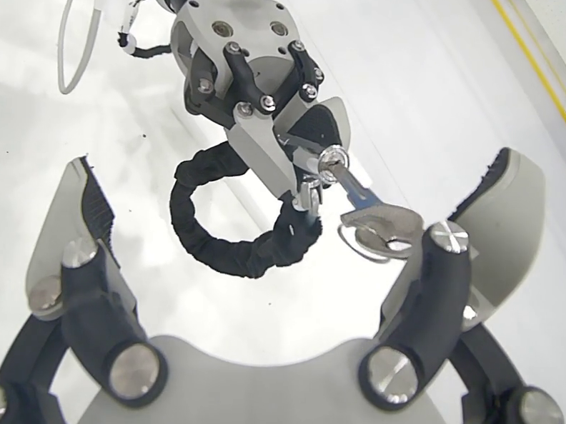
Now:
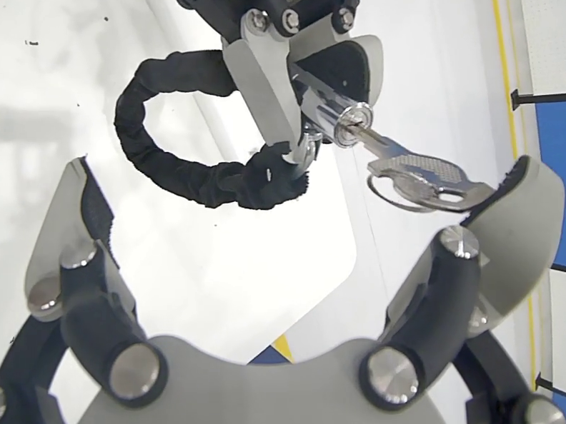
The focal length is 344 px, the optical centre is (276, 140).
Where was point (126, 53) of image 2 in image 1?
[167, 163]
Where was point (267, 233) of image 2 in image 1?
[327, 306]
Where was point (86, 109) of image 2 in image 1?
[143, 217]
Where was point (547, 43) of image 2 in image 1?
out of view
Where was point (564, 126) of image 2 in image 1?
out of view
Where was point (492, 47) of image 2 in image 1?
[527, 72]
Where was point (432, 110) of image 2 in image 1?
[484, 150]
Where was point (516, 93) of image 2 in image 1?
out of view
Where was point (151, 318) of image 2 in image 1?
hidden
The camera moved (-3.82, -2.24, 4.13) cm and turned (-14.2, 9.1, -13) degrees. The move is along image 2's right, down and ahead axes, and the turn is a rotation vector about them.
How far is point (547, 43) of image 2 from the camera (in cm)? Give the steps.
Same point in image 1: out of view, so can't triangulate
Estimated depth ≈ 234.6 cm
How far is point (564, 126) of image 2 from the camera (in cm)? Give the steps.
Same point in image 1: out of view, so can't triangulate
Estimated depth ≈ 236.1 cm
